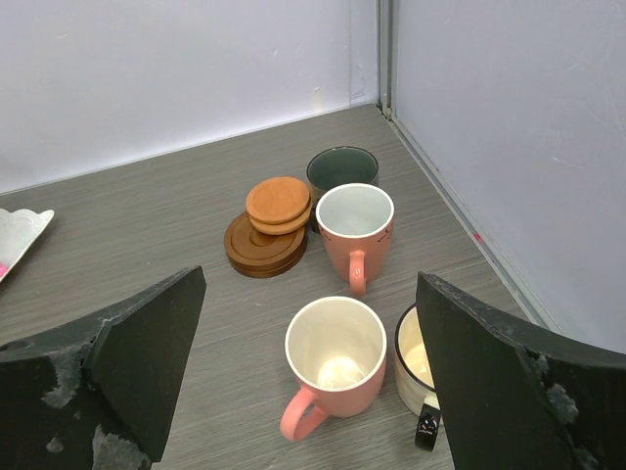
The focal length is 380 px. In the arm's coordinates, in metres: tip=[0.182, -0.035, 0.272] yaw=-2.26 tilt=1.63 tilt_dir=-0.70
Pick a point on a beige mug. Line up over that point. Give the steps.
Beige mug: at (414, 377)
Going straight down, the gripper lands at: (356, 454)
Error right in the picture ≈ 0.054 m
Error up in the picture ≈ 0.037 m
Picture right, in the arm's axes = (cos(yaw), sin(yaw)) = (cos(-2.26), sin(-2.26)) = (-0.636, -0.772)
Picture up, in the arm's axes = (-sin(yaw), cos(yaw)) = (0.772, -0.636)
Move = error right * picture right + error up * picture up = 0.054 * (-0.636, -0.772) + 0.037 * (0.772, -0.636) = (-0.006, -0.065) m
New position = tip + move = (0.182, -0.035) + (-0.006, -0.065) = (0.176, -0.100) m
Distance to move = sqrt((-0.006)^2 + (-0.065)^2) = 0.065 m
Lined up to begin with (within 0.02 m)? 0.065 >= 0.02, so no
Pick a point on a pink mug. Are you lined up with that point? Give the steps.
Pink mug: at (335, 340)
Going straight down, the gripper lands at: (356, 454)
Error right in the picture ≈ -0.010 m
Error up in the picture ≈ 0.085 m
Picture right, in the arm's axes = (cos(yaw), sin(yaw)) = (cos(-2.26), sin(-2.26)) = (-0.636, -0.772)
Picture up, in the arm's axes = (-sin(yaw), cos(yaw)) = (0.772, -0.636)
Move = error right * picture right + error up * picture up = -0.010 * (-0.636, -0.772) + 0.085 * (0.772, -0.636) = (0.072, -0.046) m
New position = tip + move = (0.182, -0.035) + (0.072, -0.046) = (0.254, -0.081) m
Distance to move = sqrt(0.072^2 + (-0.046)^2) = 0.085 m
Lined up (within 0.02 m)? 0.085 >= 0.02, so no
